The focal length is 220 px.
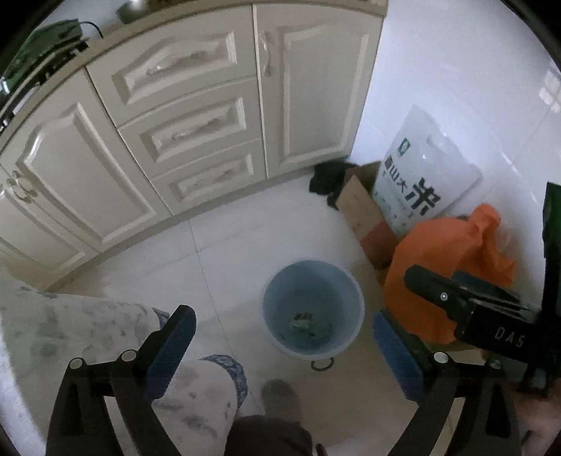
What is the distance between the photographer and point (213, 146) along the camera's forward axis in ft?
2.204

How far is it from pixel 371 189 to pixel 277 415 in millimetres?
837

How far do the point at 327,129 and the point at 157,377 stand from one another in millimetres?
900

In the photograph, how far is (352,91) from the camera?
68.4cm

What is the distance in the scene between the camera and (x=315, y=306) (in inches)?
27.03

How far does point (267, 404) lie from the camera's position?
1.860ft

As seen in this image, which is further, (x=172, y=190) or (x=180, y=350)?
(x=172, y=190)

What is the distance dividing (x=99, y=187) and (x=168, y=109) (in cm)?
33.0

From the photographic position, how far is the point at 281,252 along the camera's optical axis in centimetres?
85.4

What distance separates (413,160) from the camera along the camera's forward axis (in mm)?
533

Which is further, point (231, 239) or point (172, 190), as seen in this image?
point (231, 239)

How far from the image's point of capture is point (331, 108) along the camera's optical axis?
72.7 centimetres

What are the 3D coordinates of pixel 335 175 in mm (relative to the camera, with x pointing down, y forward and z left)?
(-231, 956, -239)

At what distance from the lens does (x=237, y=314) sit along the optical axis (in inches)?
29.03

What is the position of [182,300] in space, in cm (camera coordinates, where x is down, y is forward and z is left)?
(26.1, 76.3, 36.7)

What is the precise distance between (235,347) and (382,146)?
35.51 inches

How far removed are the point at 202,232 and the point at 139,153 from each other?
440mm

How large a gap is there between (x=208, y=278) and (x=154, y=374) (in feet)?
2.574

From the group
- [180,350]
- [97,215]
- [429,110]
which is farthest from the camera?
[97,215]

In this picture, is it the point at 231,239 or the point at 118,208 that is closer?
the point at 118,208

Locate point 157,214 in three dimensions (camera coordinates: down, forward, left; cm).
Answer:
(-5.9, 77.9, 46.6)

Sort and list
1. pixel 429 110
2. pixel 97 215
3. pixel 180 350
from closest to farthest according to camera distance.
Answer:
pixel 180 350, pixel 429 110, pixel 97 215

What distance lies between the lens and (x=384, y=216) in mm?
705
